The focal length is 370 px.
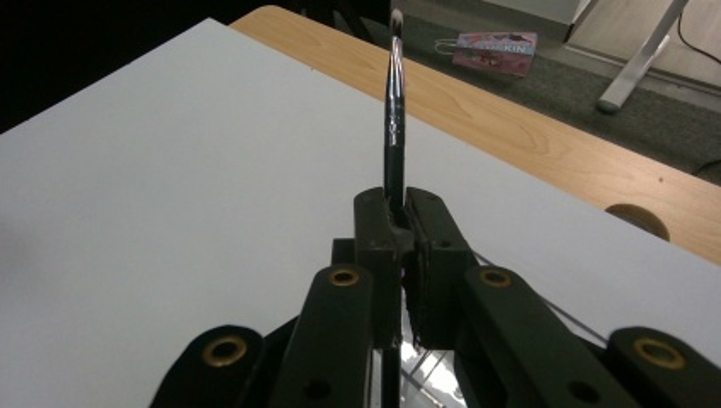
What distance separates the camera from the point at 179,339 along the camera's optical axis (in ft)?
0.835

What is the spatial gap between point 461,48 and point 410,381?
4.517 feet

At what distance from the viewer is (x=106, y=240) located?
12.01 inches

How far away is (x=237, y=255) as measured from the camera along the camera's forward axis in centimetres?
28.9

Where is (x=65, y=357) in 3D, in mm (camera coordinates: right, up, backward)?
(-202, -106, -252)

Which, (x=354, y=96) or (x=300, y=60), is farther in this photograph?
(x=300, y=60)

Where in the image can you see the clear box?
(437, 374)

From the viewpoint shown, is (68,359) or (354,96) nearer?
(68,359)

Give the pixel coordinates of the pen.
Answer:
[393, 102]

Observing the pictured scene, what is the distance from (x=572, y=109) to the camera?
1255 mm

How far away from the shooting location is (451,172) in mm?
322

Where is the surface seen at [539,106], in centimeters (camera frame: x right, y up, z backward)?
(62.1, 33.6, -127.1)

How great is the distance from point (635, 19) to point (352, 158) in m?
1.763

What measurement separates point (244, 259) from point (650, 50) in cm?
165.4

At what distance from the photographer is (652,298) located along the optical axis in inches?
9.89

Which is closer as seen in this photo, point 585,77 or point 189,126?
point 189,126

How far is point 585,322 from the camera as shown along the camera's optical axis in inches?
9.64

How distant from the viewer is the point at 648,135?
1172mm

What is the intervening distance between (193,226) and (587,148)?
1.202ft
